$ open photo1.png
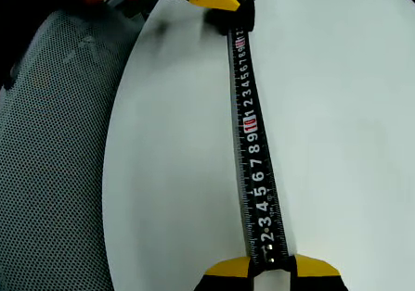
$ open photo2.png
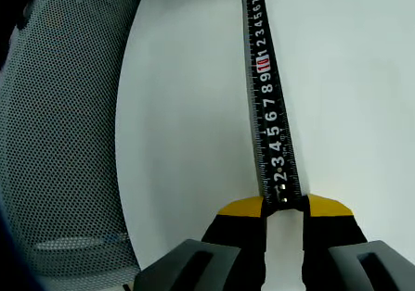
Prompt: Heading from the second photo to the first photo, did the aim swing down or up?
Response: up

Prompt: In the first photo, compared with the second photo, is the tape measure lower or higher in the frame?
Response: lower

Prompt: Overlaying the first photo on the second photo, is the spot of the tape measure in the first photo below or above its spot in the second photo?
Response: below

